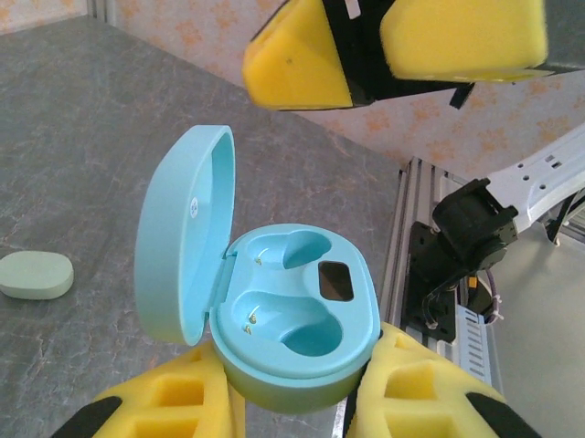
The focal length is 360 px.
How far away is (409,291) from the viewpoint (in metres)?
0.47

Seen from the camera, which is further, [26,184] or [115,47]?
[115,47]

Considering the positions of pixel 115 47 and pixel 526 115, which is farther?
pixel 115 47

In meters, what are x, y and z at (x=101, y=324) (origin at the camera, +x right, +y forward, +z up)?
(-0.172, 0.328, -0.096)

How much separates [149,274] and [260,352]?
0.087 ft

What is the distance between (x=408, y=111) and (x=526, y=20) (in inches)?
25.60

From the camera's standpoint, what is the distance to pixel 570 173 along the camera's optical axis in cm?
36.4

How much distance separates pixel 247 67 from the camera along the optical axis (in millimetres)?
150

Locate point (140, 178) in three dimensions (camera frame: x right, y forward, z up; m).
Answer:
(-0.191, 0.464, 0.054)

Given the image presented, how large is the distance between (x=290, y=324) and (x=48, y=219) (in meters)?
0.39

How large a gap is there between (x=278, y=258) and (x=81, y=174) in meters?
0.42

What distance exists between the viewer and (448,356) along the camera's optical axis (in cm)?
42.7

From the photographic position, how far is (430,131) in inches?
27.49

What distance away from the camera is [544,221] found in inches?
26.17

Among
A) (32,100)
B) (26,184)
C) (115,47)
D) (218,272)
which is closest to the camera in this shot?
(218,272)

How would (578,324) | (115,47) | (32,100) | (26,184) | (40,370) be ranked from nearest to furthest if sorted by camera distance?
(40,370), (26,184), (32,100), (578,324), (115,47)

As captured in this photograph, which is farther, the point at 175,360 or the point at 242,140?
the point at 242,140

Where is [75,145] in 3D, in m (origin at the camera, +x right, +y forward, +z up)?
(-0.280, 0.469, 0.098)

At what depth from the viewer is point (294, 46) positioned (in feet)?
0.51

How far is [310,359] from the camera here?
0.07 m

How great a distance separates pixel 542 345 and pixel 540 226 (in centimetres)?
30.3

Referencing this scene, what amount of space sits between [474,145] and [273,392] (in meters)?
0.74

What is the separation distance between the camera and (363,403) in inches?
2.37
